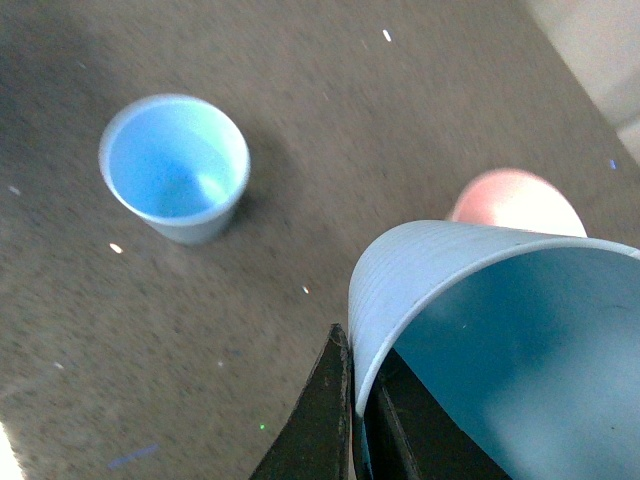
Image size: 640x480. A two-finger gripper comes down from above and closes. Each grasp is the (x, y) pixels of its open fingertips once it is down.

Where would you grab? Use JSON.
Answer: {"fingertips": [[113, 207], [247, 188]]}

